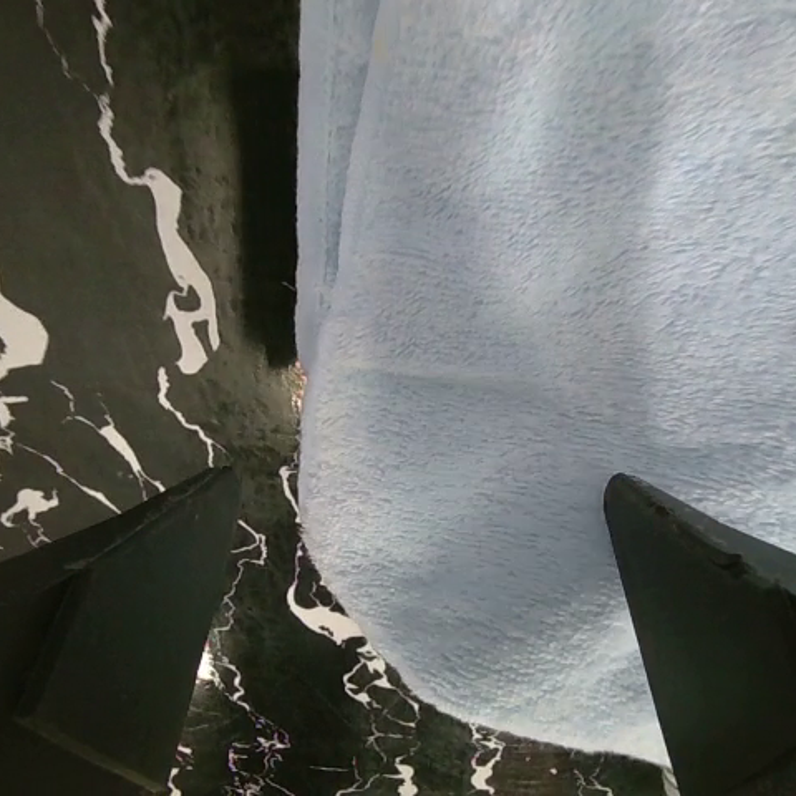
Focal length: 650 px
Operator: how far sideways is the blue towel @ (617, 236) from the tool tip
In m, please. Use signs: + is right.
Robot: +0.040
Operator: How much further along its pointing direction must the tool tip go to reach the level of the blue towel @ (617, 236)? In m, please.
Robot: 0.031
